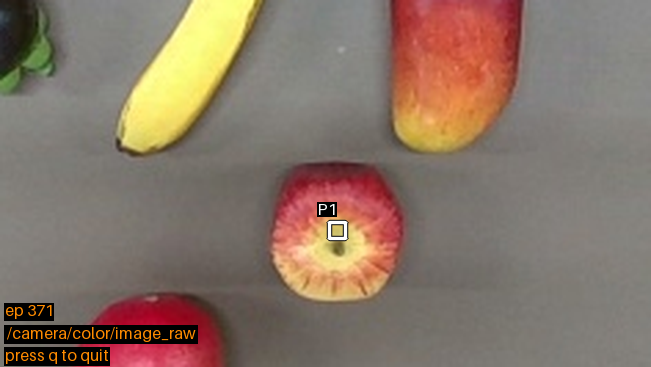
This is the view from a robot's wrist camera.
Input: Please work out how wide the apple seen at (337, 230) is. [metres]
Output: 0.063 m, roughly.
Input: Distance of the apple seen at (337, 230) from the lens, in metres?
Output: It's roughly 0.505 m from the lens.
